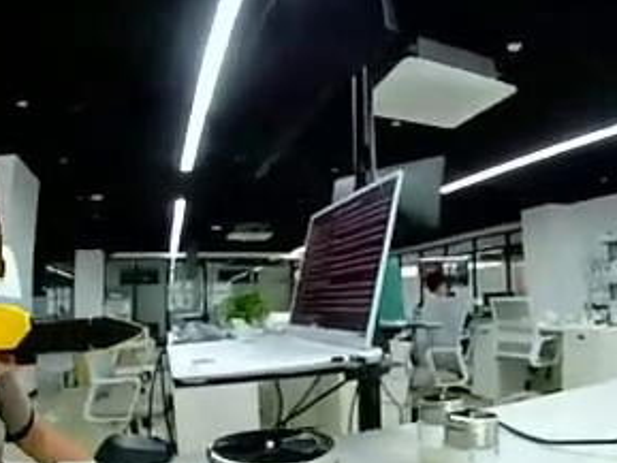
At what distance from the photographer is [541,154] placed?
4011mm

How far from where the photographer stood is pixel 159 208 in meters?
5.232

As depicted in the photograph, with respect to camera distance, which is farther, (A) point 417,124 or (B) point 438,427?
(A) point 417,124

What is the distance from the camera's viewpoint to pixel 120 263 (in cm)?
501.6

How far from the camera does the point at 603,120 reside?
11.593 feet

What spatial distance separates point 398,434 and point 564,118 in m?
4.034

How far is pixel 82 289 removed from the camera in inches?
191.18

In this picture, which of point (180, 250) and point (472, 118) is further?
point (180, 250)

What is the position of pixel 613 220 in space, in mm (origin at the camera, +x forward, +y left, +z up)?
(4638, -3709, 290)

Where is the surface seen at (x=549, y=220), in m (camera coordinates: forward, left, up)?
(5.147, -3.030, 0.234)

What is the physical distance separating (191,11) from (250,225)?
3.007 meters

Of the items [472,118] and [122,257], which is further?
[122,257]

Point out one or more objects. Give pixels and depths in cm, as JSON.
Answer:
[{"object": "open laptop", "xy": [342, 289], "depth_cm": 66.7}]

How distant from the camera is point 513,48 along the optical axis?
2.672 meters

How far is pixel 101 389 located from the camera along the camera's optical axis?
92.54 inches

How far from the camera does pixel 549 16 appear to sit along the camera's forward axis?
235.7 cm

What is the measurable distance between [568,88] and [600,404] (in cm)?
332.8

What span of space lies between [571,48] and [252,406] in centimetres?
307.9
